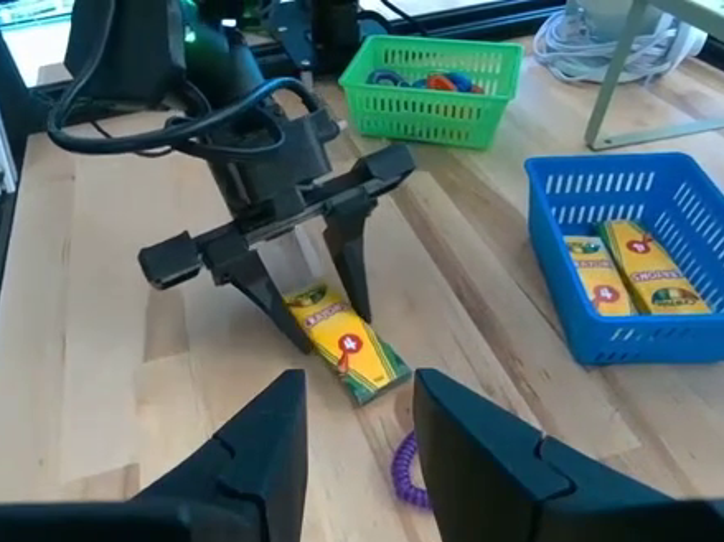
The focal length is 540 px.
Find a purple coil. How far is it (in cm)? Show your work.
Position in the image: (413, 495)
Edge pixels: (401, 445), (414, 504)
Size in the image = sqrt((414 - 401)^2 + (504 - 445)^2) = 60 px
True size ≈ 3.0 cm
Depth = focal length * true size / size in the image = 540 * 3.0 / 60 = 27.0 cm
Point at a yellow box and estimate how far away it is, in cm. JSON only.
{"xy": [665, 295], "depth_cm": 33.1}
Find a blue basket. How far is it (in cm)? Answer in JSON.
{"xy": [655, 190], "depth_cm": 37.6}
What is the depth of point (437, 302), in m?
0.365
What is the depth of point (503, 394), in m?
0.312
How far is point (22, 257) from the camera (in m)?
0.428
